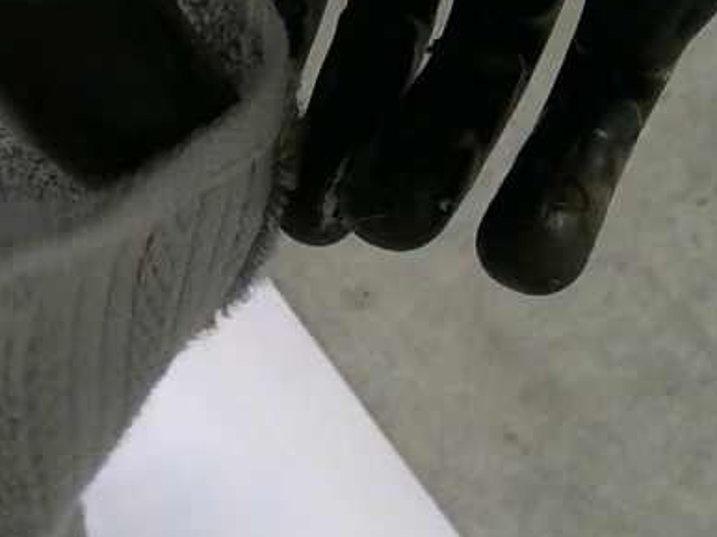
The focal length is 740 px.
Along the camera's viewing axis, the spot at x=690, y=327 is 0.650 metres out.
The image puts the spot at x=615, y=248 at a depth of 0.667 metres.
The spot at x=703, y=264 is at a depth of 0.643 metres.
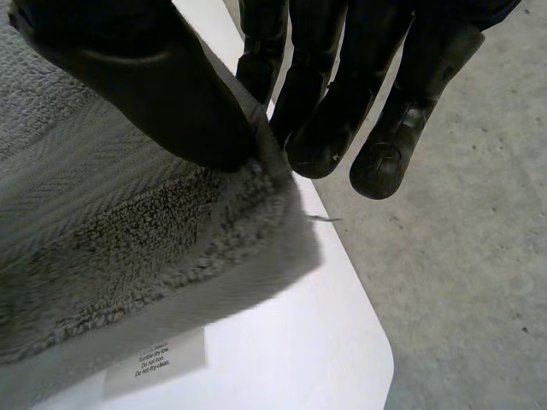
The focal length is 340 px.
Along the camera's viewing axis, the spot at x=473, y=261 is 0.532 metres out.
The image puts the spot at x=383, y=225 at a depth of 0.591 metres.
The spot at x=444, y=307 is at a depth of 0.563 metres.
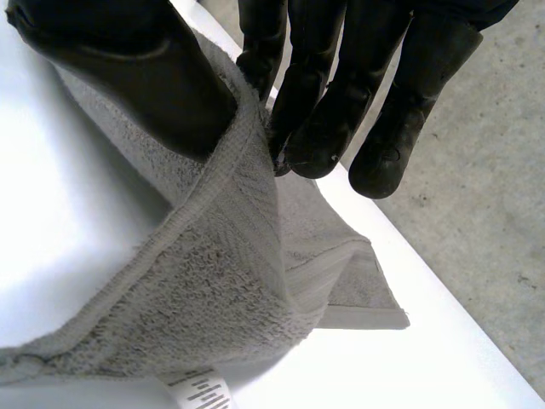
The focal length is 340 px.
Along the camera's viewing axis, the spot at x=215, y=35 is 0.772 metres out.
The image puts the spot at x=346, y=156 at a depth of 0.711 metres.
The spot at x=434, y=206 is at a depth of 0.621 metres.
